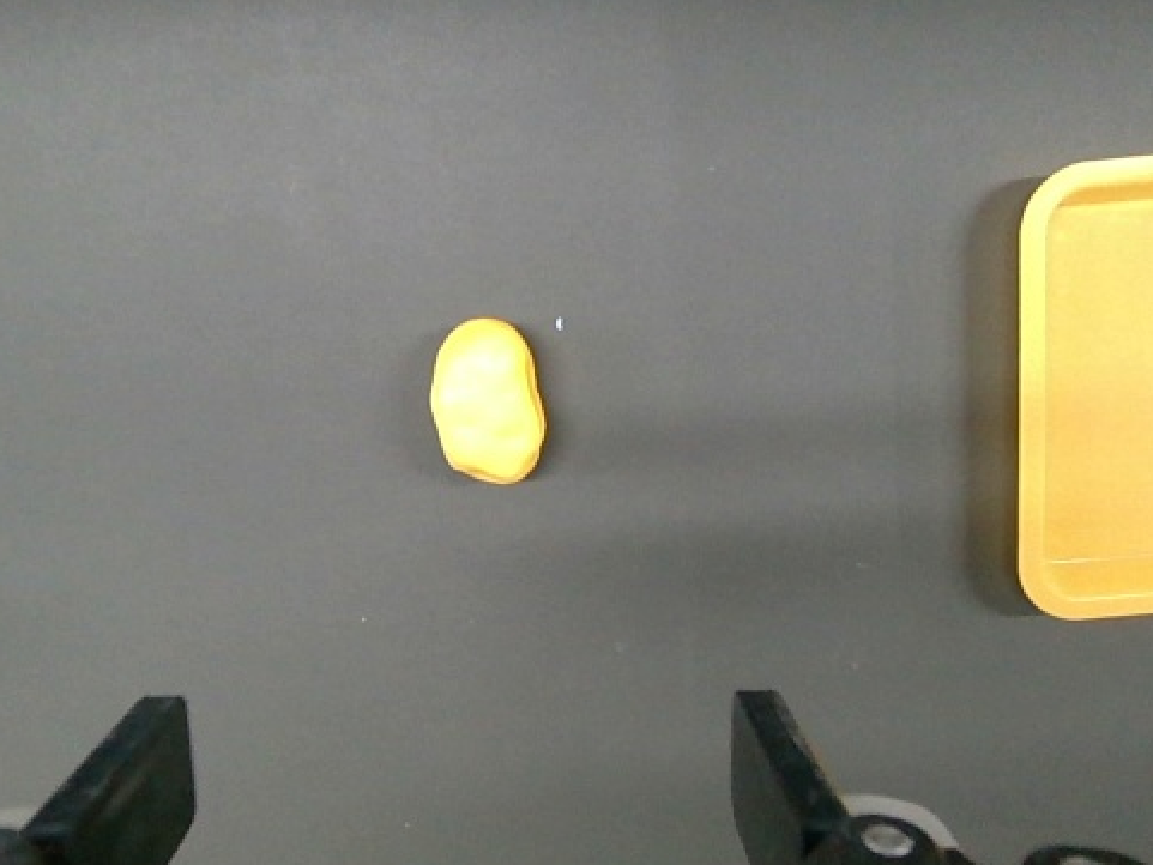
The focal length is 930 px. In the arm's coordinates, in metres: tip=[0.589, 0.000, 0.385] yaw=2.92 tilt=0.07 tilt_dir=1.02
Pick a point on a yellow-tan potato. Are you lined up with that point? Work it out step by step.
Yellow-tan potato: at (487, 401)
Spot straight below the gripper: (518, 417)
Error right in the picture ~ -0.017 m
Error up in the picture ~ 0.011 m
Picture right, in the arm's axes = (cos(yaw), sin(yaw)) = (cos(2.92), sin(2.92)) = (-0.976, 0.220)
Picture up, in the arm's axes = (-sin(yaw), cos(yaw)) = (-0.220, -0.976)
Move = error right * picture right + error up * picture up = -0.017 * (-0.976, 0.220) + 0.011 * (-0.220, -0.976) = (0.014, -0.014) m
Target = tip + move = (0.589, 0.000) + (0.014, -0.014) = (0.603, -0.014) m
Distance to move = sqrt(0.014**2 + (-0.014)**2) = 0.01980 m
Lined up (within 0.02 m)? 0.01980 < 0.02, so yes
